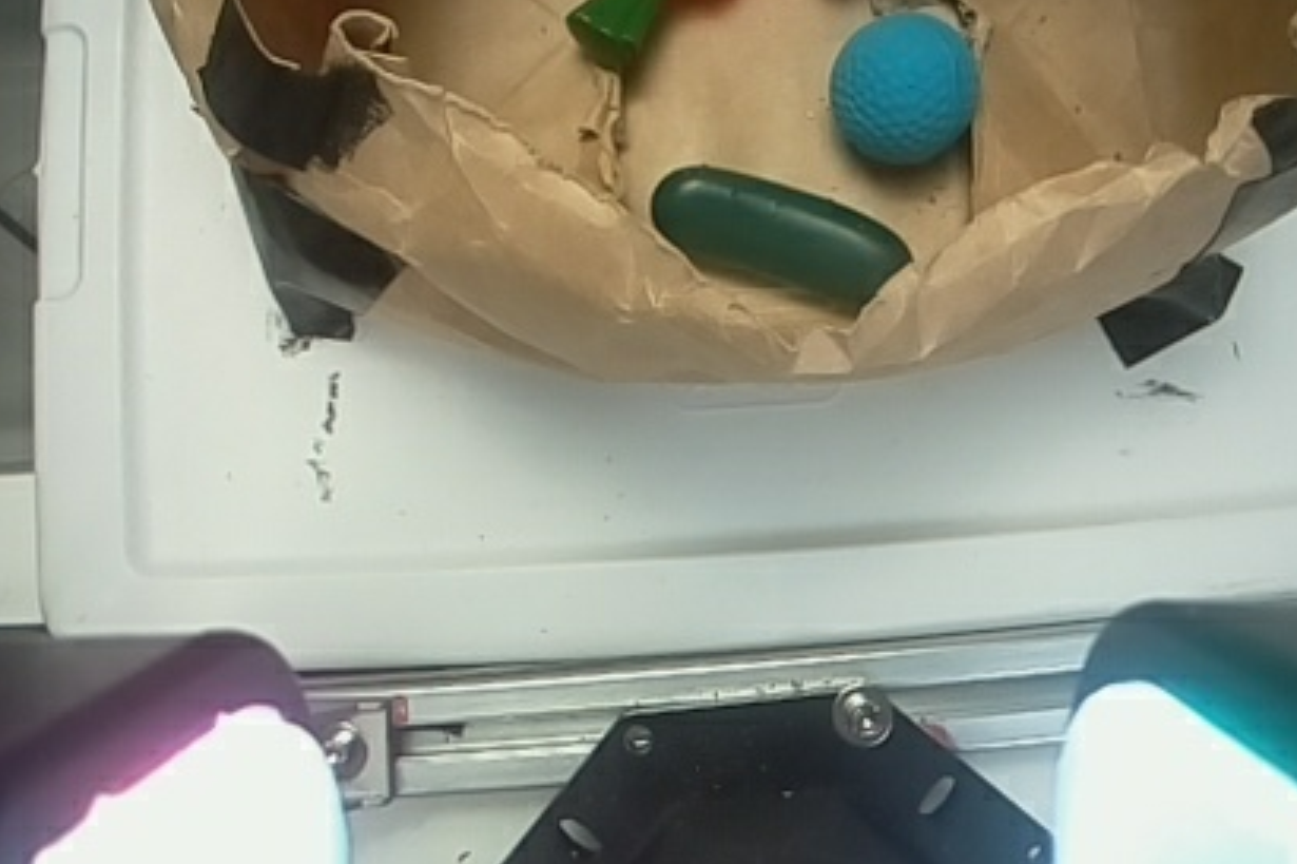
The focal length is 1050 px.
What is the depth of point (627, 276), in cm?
16.9
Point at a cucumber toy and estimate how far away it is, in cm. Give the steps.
Location: (779, 232)
Edge pixels: (763, 285), (793, 188)
Apparent size = sqrt((793 - 763)**2 + (285 - 188)**2) = 102 px
Physical size ~ 2.7 cm
Depth = focal length * physical size / apparent size = 1050 * 2.7 / 102 = 27.8 cm
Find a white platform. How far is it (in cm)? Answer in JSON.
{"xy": [741, 460], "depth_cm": 28.7}
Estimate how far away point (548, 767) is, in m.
0.282
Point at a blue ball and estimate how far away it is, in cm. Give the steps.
Location: (906, 87)
Edge pixels: (904, 14), (904, 166)
Apparent size = 166 - 14 = 152 px
Physical size ~ 4.0 cm
Depth = focal length * physical size / apparent size = 1050 * 4.0 / 152 = 27.6 cm
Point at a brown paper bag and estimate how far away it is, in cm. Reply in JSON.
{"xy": [485, 226], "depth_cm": 17.4}
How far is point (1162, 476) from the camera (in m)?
0.286
